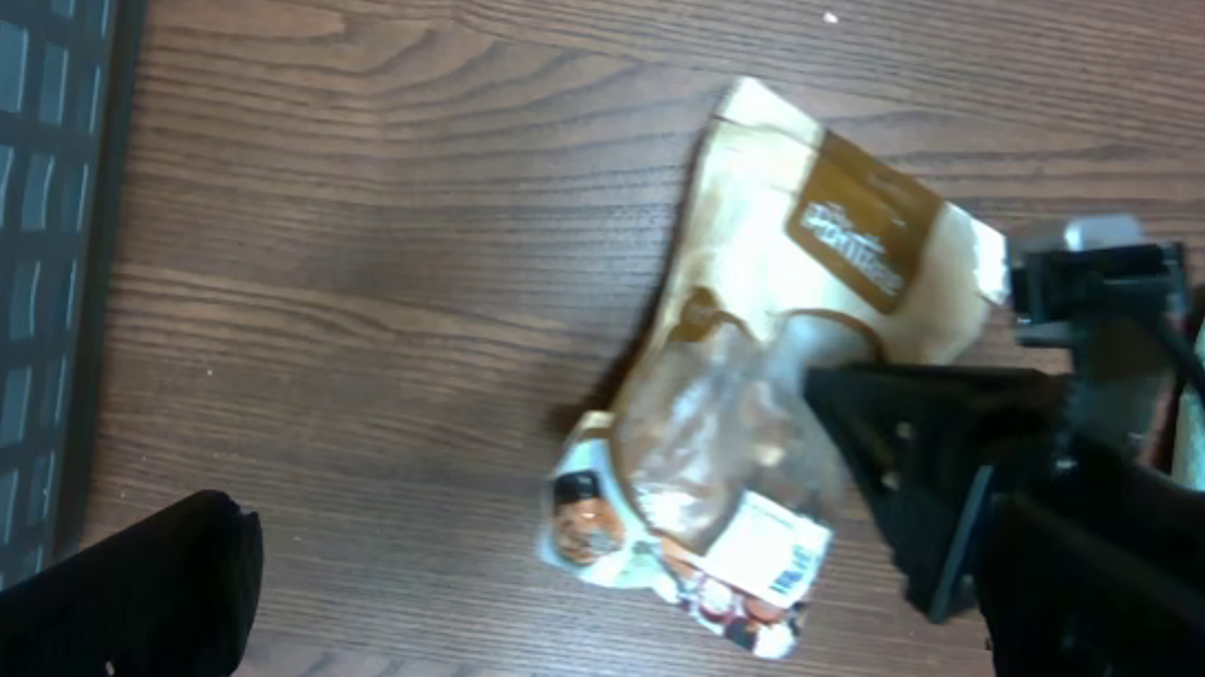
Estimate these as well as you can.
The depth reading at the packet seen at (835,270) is 33.1 centimetres.
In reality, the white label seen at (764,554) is 4.5 centimetres wide.
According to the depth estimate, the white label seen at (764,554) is 30.7 centimetres from the camera.
